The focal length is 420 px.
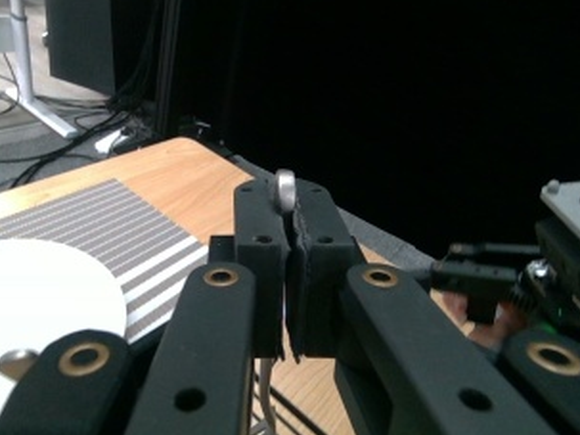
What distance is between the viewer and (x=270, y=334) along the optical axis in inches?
3.42

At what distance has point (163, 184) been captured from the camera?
0.563m

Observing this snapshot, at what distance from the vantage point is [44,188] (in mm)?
488

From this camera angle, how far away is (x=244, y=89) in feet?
4.579

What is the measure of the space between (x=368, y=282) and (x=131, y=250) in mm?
420

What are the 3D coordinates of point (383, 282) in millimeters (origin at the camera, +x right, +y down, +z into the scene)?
(17, 12, 77)

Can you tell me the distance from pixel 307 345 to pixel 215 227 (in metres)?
0.443

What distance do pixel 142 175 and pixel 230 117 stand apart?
3.147 feet

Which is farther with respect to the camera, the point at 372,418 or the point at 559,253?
the point at 559,253

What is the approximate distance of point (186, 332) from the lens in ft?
0.197

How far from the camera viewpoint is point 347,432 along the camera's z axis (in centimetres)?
36.0

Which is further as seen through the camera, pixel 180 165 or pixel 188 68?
pixel 188 68

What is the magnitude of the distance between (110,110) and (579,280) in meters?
2.073

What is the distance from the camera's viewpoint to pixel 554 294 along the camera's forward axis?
0.249m

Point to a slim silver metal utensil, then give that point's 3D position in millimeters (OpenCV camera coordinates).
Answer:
[286,190], at (-1, -7, 105)

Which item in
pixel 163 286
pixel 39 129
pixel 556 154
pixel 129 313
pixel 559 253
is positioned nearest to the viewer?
pixel 559 253

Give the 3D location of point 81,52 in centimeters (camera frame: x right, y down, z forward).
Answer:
(-92.8, -73.4, 175.5)

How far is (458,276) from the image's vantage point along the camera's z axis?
283mm
